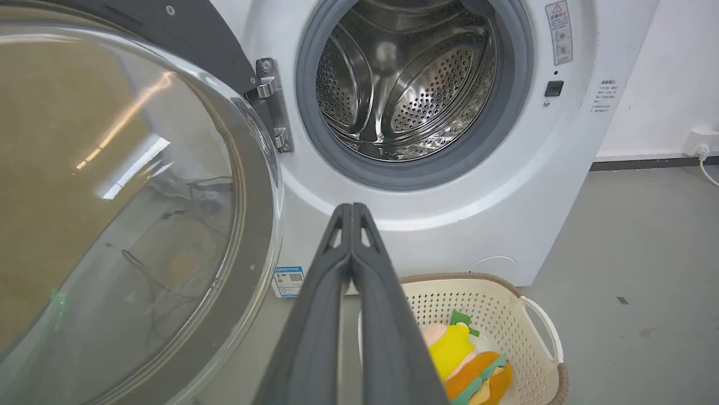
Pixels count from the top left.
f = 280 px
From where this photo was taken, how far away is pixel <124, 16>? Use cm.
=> 19.9 centimetres.
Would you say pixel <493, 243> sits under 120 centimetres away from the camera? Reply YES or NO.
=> YES.
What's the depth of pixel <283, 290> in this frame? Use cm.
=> 64.7 centimetres.
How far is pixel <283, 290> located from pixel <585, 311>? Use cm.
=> 69.7 centimetres.
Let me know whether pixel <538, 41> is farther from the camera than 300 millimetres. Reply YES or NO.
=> YES.
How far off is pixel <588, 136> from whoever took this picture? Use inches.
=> 16.3 inches.
